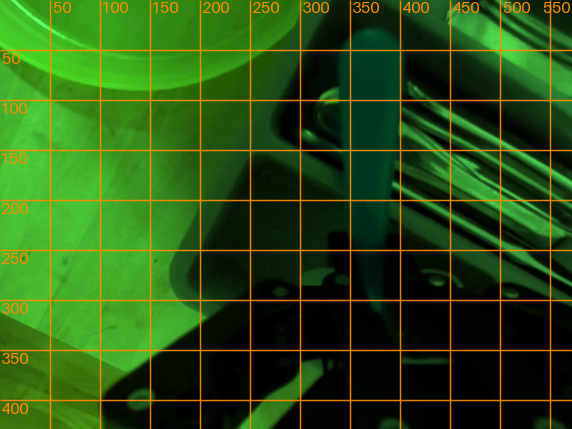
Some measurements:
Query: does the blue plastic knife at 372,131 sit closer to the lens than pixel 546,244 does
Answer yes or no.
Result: yes
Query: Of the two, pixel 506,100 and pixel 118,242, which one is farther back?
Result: pixel 118,242
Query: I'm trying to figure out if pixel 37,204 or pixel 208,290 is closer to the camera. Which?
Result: pixel 208,290
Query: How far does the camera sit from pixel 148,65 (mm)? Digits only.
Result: 192
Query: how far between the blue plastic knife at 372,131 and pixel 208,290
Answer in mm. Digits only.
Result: 86
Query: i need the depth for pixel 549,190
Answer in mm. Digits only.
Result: 190
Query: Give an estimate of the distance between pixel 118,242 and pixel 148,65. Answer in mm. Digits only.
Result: 82
